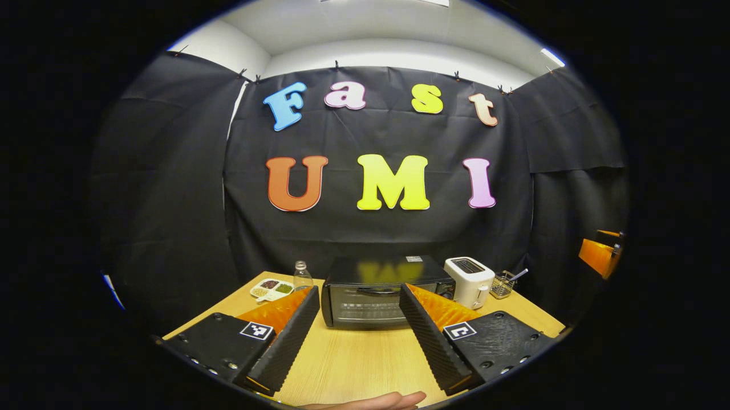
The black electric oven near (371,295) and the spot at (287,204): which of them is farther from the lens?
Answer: spot at (287,204)
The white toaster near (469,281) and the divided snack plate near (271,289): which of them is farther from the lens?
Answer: divided snack plate
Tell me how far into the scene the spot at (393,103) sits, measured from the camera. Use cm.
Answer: 82.8
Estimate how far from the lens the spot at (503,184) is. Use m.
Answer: 0.755
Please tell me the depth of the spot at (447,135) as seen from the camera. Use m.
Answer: 0.833
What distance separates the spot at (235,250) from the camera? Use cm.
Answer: 76.3
